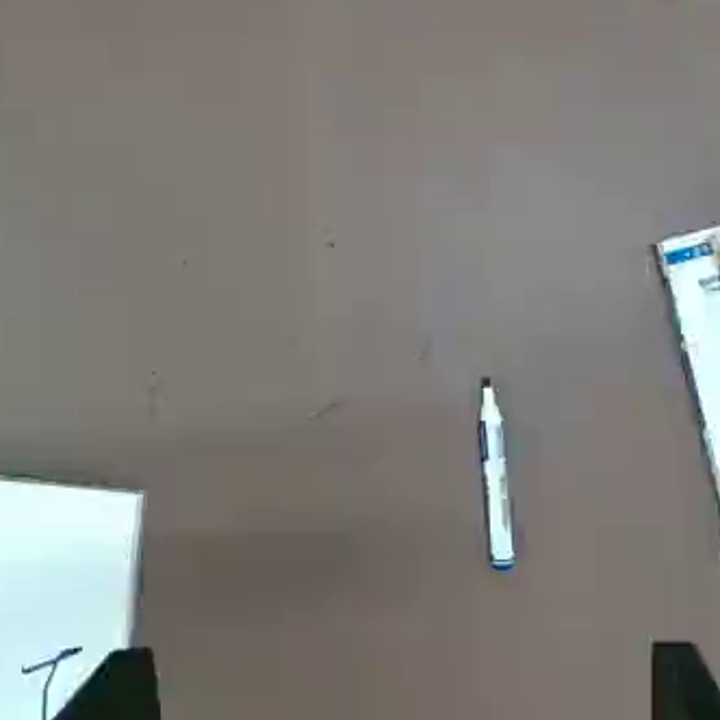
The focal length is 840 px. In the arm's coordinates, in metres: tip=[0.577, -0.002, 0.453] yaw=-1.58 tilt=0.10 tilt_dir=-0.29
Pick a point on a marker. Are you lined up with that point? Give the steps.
Marker: pixel (495, 476)
Going straight down, the gripper lands at: (431, 417)
Offset right in the image ≈ 0.044 m
Offset up in the image ≈ -0.041 m
Image right, in the arm's axes = (cos(yaw), sin(yaw)) = (cos(-1.58), sin(-1.58)) = (-0.009, -1.000)
Image up, in the arm's axes = (-sin(yaw), cos(yaw)) = (1.000, -0.009)
Move = offset right · image right + offset up · image up = 0.044 · (-0.009, -1.000) + (-0.041) · (1.000, -0.009) = (-0.041, -0.044) m
New position = tip + move = (0.577, -0.002) + (-0.041, -0.044) = (0.536, -0.046) m
Distance to move = √((-0.041)² + (-0.044)²) = 0.060 m
Lined up (within 0.02 m)? 0.060 ≥ 0.02, so no
